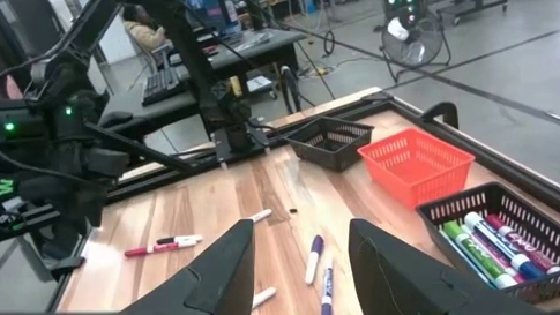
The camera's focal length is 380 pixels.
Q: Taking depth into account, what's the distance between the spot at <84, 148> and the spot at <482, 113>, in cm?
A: 262.5 centimeters
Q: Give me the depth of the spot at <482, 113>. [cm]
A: 258.3 centimeters
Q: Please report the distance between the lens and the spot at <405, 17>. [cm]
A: 371.3 centimeters
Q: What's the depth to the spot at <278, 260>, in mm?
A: 537 millimeters
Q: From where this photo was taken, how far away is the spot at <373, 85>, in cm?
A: 348.0 centimeters
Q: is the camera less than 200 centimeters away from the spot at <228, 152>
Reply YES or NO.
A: YES
